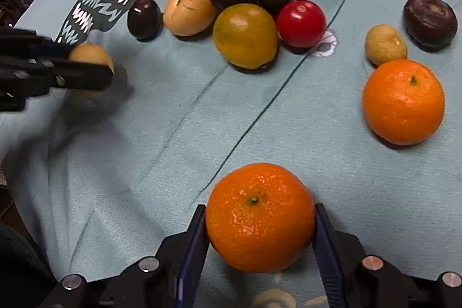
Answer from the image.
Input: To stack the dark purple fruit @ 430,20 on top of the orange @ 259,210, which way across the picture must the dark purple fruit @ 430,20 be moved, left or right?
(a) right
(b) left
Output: (b)
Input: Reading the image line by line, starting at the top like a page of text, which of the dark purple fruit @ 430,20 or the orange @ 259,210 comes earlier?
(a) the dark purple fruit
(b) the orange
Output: (a)
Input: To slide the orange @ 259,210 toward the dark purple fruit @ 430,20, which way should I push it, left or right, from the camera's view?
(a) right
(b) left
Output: (a)
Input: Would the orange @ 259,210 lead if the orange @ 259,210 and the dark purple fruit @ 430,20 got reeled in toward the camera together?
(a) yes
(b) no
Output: (a)
